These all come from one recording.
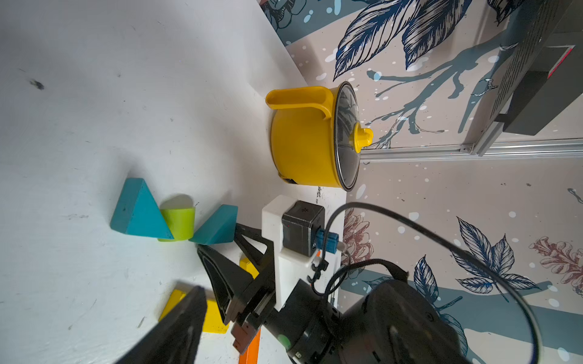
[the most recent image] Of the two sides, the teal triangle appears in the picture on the left.
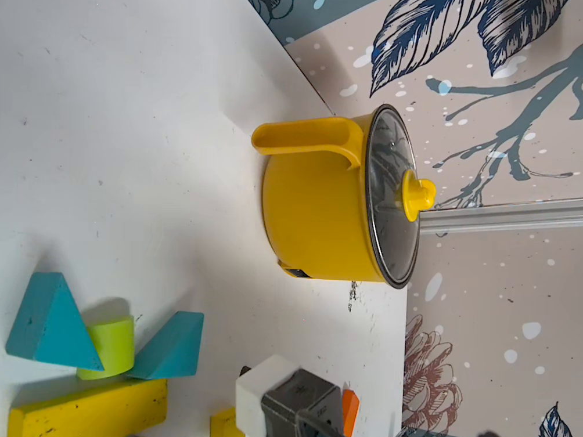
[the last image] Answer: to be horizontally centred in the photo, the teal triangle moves right.
